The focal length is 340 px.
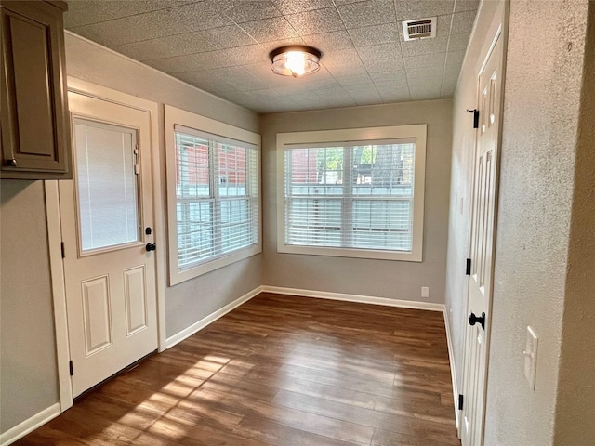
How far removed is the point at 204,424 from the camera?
211 cm

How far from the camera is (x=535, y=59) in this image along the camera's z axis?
827mm

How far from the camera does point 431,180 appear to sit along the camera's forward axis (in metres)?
3.92

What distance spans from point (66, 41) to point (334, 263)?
3460mm

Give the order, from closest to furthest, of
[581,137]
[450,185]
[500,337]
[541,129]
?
[581,137] → [541,129] → [500,337] → [450,185]

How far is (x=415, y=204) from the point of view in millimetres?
4004

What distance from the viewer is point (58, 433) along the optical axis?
2.02 metres

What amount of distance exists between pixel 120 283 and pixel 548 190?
9.05 feet

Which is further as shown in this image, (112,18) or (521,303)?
(112,18)

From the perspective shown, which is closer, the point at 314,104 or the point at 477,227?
the point at 477,227

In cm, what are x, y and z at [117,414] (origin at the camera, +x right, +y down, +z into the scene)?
(-117, 125, 219)

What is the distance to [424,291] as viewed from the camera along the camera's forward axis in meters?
4.07

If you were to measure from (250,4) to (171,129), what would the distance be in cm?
151

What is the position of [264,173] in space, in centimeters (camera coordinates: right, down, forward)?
(-45, -69, 464)

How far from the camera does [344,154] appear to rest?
14.0ft

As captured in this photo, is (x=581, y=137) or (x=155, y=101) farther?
(x=155, y=101)

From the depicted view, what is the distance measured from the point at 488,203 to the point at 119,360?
277 cm

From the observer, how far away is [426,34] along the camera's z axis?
2170 mm

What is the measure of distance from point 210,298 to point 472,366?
275 centimetres

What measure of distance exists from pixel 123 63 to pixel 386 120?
281 cm

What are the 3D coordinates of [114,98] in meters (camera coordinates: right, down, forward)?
(-1.33, -0.91, 2.46)

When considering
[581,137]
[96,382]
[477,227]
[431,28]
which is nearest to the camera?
[581,137]

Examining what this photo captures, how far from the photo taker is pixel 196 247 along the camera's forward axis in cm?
347
